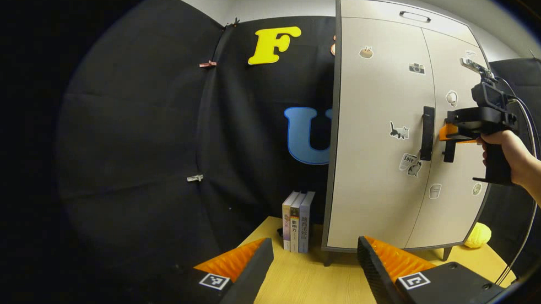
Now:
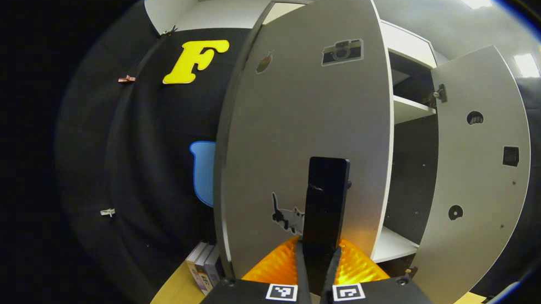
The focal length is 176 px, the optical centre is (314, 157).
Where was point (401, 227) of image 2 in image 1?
hidden
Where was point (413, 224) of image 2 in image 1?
hidden
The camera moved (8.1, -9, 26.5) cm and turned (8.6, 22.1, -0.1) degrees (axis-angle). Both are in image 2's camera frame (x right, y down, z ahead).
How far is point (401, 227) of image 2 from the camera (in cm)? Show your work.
Same point in image 1: hidden, so can't triangulate
Depth: about 45.2 cm
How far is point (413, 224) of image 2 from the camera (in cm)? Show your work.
Same point in image 1: hidden, so can't triangulate
Depth: about 40.6 cm
